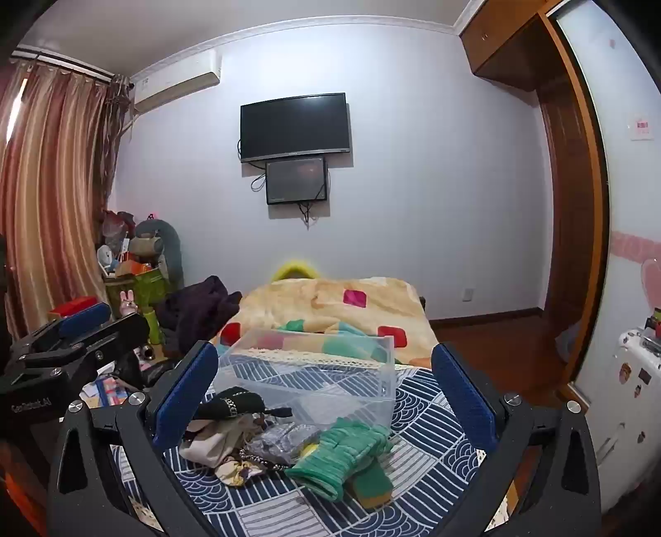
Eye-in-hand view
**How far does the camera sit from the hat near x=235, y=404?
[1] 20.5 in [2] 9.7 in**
2

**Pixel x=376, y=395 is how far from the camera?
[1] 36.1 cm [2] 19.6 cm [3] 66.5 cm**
1

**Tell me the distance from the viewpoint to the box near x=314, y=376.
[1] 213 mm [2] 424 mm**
2

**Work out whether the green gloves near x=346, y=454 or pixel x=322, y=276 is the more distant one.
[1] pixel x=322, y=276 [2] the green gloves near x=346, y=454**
1

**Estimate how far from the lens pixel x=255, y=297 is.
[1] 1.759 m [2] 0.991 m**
2

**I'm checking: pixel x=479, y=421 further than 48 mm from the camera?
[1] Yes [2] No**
1

